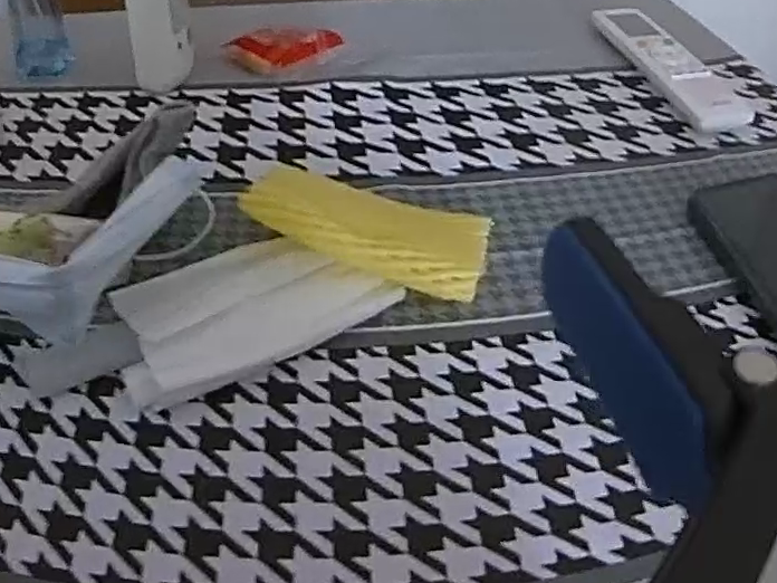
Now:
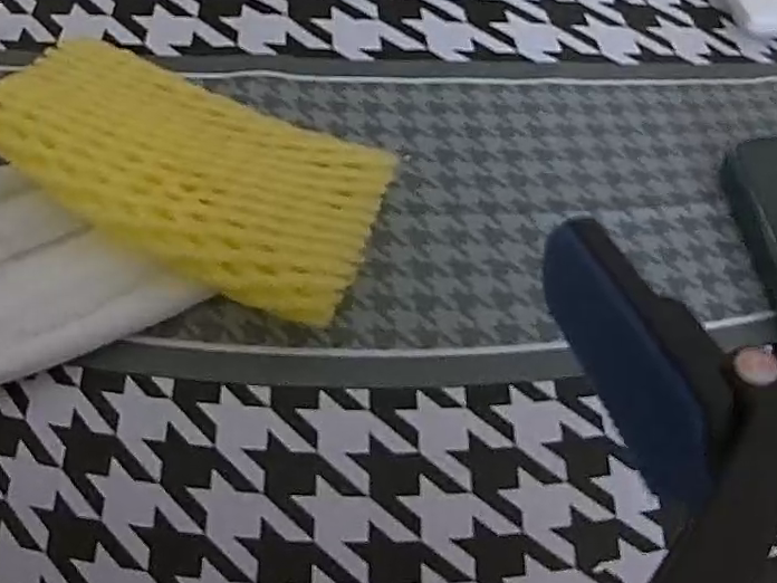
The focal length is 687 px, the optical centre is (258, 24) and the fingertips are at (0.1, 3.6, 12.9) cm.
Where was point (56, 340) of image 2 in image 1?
[314, 330]
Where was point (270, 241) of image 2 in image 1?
[435, 265]
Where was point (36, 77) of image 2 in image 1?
[270, 187]
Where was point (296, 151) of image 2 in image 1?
[434, 219]
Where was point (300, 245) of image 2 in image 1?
[452, 260]
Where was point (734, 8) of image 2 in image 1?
[690, 118]
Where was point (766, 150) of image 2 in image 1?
[716, 193]
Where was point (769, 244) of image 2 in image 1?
[725, 245]
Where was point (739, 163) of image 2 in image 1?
[698, 201]
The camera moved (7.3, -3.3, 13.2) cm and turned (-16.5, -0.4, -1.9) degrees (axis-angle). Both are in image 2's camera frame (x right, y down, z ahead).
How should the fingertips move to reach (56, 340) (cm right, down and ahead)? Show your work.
Same point in image 1: (314, 330)
Lens distortion: too large to triangulate
Depth by eye ≈ 15.6 cm
Right of the camera ≈ -5.2 cm
Down from the camera ≈ 8.0 cm
From the fingertips = (right, down, depth) − fingertips = (-5.2, 8.0, 15.6) − (0.1, 3.6, 12.9) = (-5.3, 4.4, 2.7) cm
Between the fingers? no
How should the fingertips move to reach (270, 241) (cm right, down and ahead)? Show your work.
Same point in image 1: (435, 265)
Lens distortion: too large to triangulate
Depth by eye ≈ 16.4 cm
Right of the camera ≈ 0.3 cm
Down from the camera ≈ 5.4 cm
From the fingertips = (right, down, depth) − fingertips = (0.3, 5.4, 16.4) − (0.1, 3.6, 12.9) = (0.2, 1.8, 3.5) cm
Between the fingers? no
